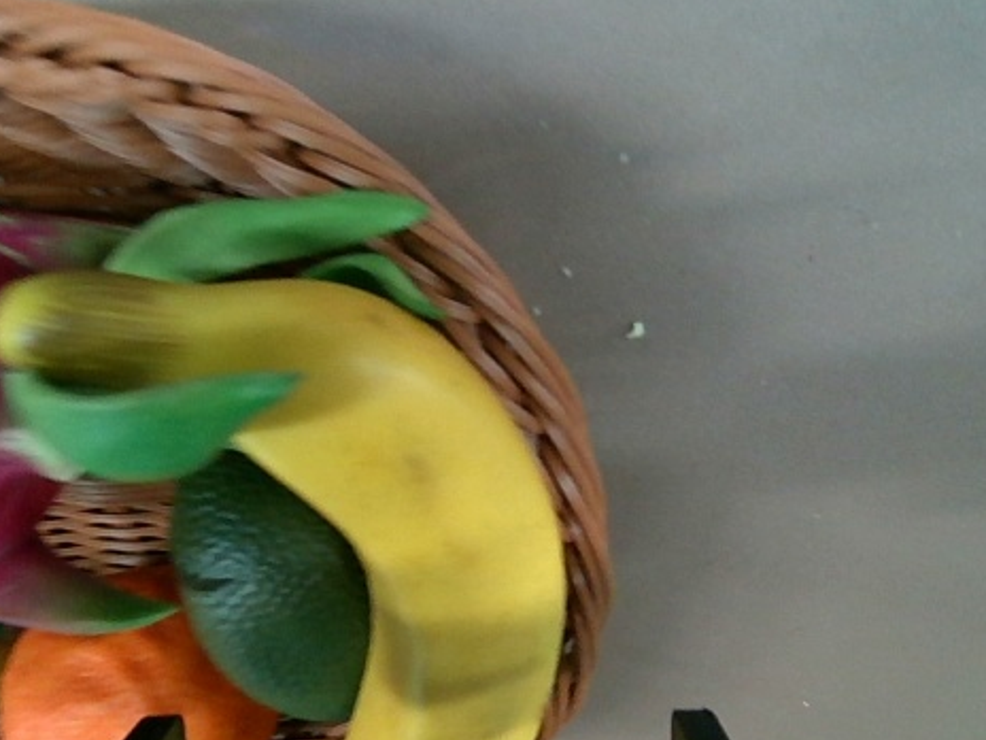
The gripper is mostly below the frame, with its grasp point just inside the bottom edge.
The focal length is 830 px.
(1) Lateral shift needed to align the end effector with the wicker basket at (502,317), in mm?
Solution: right 14 millimetres
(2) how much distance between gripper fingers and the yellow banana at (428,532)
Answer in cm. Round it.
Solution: approx. 5 centimetres
